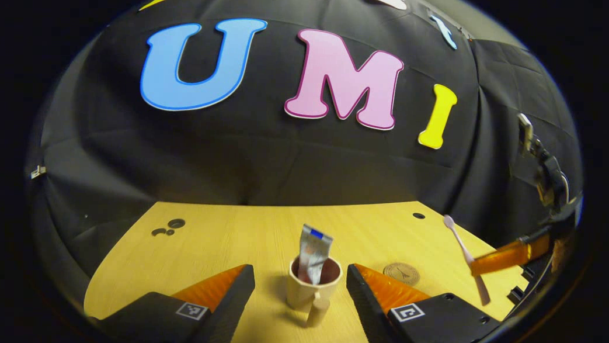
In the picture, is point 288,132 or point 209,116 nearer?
point 209,116

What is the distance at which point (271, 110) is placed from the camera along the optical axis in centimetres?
45.5

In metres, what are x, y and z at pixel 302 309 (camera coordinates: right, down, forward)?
(-0.003, 0.247, 0.219)

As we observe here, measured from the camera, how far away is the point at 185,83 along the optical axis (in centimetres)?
34.3

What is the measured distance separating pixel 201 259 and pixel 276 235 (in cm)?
20.4

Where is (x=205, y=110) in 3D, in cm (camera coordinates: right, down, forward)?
(-24.9, -18.1, 40.3)

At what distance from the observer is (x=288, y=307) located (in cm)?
23.4

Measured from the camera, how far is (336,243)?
1.416 feet

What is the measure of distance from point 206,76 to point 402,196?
82.8cm

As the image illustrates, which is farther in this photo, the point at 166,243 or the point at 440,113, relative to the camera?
the point at 440,113

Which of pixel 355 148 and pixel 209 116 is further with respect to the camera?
pixel 355 148

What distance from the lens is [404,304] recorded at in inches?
2.65

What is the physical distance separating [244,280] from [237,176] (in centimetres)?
44.7

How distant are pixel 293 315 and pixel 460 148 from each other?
1.009 metres

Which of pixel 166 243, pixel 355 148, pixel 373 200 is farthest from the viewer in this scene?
pixel 373 200

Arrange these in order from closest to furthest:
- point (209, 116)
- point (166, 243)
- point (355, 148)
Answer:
point (166, 243) → point (209, 116) → point (355, 148)

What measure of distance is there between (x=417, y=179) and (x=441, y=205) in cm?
33.8

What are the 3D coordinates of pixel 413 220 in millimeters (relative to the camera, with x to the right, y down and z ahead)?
(393, 193, 570)

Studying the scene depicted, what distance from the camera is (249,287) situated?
11.5cm

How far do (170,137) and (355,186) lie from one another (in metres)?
0.601

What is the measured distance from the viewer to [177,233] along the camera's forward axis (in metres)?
0.374

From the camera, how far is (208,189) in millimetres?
517

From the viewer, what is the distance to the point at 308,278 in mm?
213
